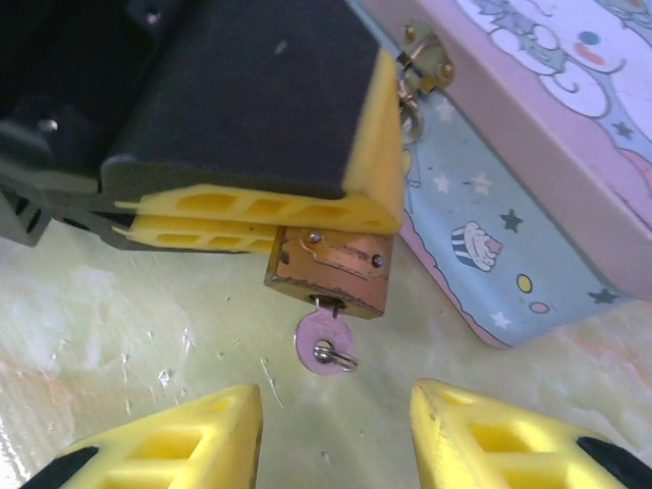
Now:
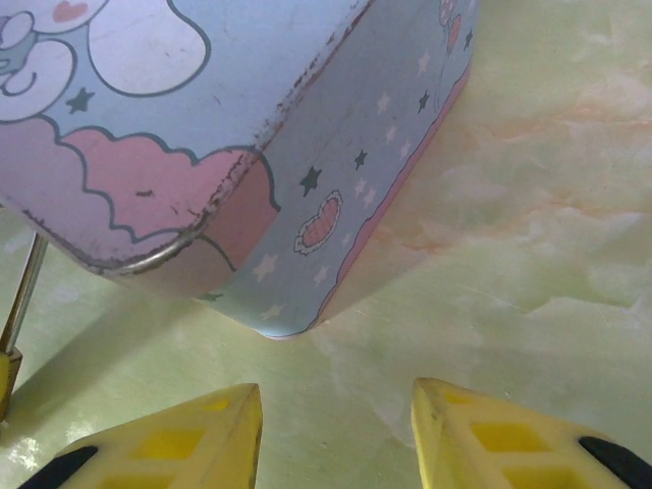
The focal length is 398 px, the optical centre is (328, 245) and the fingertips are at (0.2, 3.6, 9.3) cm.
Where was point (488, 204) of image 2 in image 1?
[586, 325]
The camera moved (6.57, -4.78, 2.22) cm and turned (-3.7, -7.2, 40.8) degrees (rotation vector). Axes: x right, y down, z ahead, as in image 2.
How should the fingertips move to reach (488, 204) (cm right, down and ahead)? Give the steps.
Match in image 1: (586, 325)
Lens distortion: small
Corrected for the turn = (586, 325) rotated by (3.7, 7.2, -40.8) degrees = (641, 82)
Shift in x = 641 - 488 = 153 px
Pixels from centre = 641 - 328 = 313 px
Depth = (focal length · move right - pixels from centre · move ahead) / shift = (398 · 6.57 - 313 · 2.22) / 153 = (2614.86 - 694.86) / 153 = 1920 / 153 = 12.5 cm
Right of the camera = (x - centre x) · depth / focal length = (488 - 328) · 12.5 / 398 = 5.0 cm
Down from the camera = (y - centre y) · depth / focal length = (204 - 245) · 12.5 / 398 = -1.3 cm
Offset = (right, down, depth) - fingertips = (5.0, -1.3, 12.5) - (0.2, 3.6, 9.3) = (4.8, -4.9, 3.2) cm
Is that point where the fingertips would close? no
